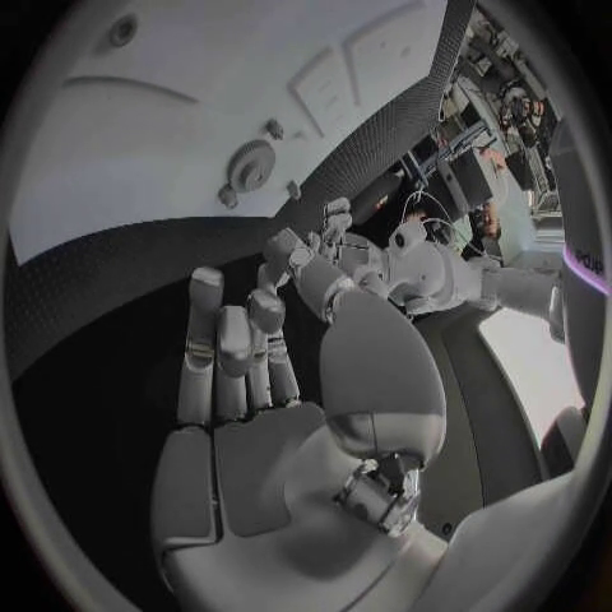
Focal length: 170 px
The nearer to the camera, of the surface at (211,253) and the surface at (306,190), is the surface at (211,253).
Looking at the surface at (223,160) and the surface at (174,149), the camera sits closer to the surface at (174,149).
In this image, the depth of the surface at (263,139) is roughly 15 centimeters.
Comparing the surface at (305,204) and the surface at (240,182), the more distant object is the surface at (305,204).
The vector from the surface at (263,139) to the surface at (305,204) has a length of 27 centimeters.
